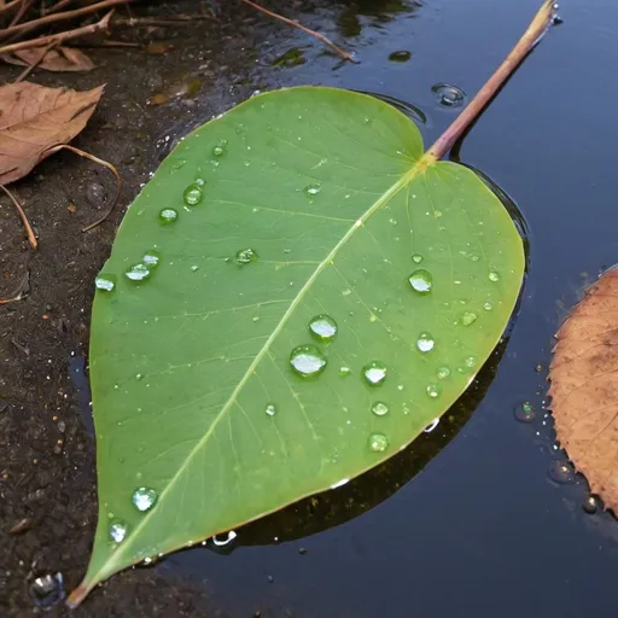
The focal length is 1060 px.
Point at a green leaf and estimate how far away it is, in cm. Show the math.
Location: (258, 304)
Opposite edges: (77, 590), (425, 156)
Size in the image = √((425 - 77)² + (590 - 156)²) = 556 px
Physical size ≈ 9.0 cm
Depth = focal length · physical size / size in the image = 1060 · 9.0 / 556 = 17.2 cm
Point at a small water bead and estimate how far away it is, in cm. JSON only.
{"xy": [307, 361], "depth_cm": 16.5}
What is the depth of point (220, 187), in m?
0.183
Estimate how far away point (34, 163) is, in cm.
19.6
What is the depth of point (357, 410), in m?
0.161
